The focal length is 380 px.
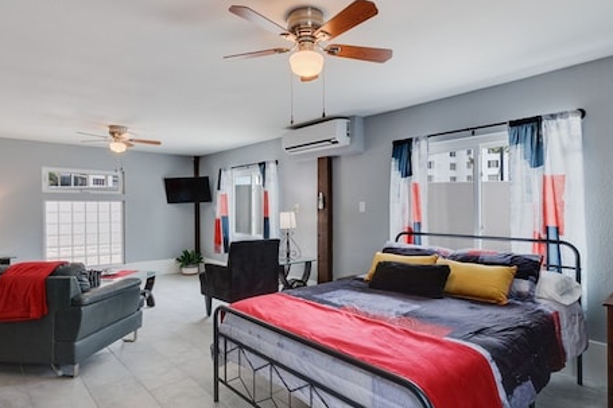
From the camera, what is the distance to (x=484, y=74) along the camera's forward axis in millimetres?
3318

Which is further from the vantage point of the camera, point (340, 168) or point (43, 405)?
point (340, 168)

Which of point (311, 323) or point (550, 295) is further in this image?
point (550, 295)

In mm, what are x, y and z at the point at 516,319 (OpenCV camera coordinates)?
(1307, 723, 2324)

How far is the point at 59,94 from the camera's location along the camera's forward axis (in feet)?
12.7

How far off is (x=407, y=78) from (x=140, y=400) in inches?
133

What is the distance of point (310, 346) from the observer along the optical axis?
6.15ft

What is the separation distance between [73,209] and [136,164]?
1.40m

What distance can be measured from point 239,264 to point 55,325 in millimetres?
1734

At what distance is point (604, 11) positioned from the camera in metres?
2.27

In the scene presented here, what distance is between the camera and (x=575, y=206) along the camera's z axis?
3075 mm

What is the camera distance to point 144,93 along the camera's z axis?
385 cm

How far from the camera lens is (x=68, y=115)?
4.68m

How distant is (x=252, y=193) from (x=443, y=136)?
3964mm

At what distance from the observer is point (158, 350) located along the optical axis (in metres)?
3.57

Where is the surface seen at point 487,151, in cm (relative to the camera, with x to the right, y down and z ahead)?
(179, -52, 375)

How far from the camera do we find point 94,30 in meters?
2.49

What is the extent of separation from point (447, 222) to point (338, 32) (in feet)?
8.52

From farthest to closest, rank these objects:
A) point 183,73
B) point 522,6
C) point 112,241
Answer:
point 112,241
point 183,73
point 522,6

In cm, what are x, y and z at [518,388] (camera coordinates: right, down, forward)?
(106, 92, 186)

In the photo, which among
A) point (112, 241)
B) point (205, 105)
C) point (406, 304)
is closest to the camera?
point (406, 304)

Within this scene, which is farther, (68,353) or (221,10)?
(68,353)

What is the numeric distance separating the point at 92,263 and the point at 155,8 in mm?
6243
